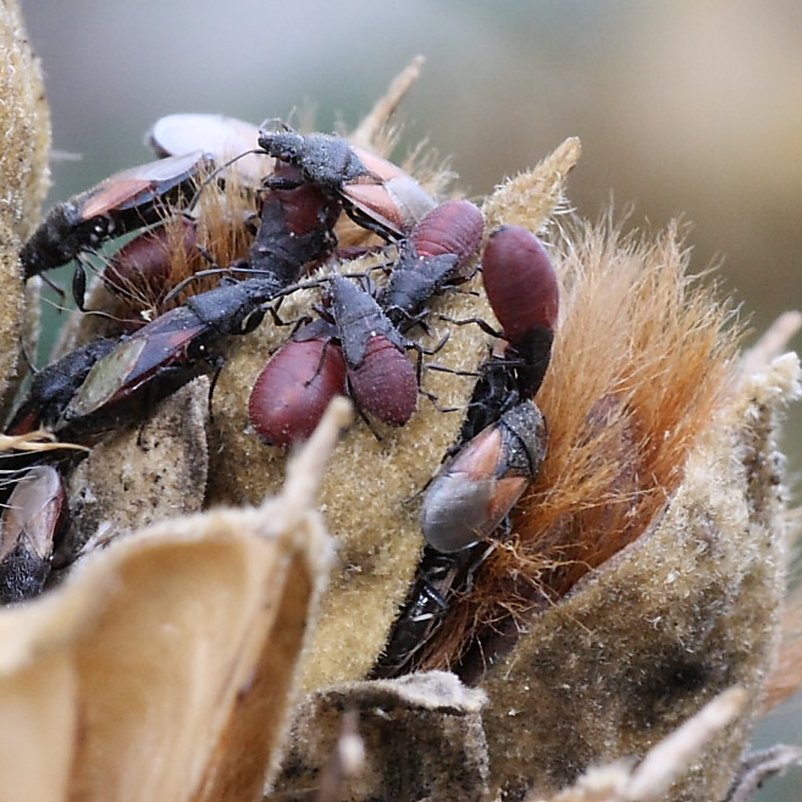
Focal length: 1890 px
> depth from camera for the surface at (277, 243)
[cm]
~5.3 centimetres
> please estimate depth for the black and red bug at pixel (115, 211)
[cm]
~5.5 centimetres
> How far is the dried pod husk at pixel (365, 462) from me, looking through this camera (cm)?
~4.9 centimetres
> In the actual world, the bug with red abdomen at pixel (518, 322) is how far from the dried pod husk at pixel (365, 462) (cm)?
~0.5 centimetres
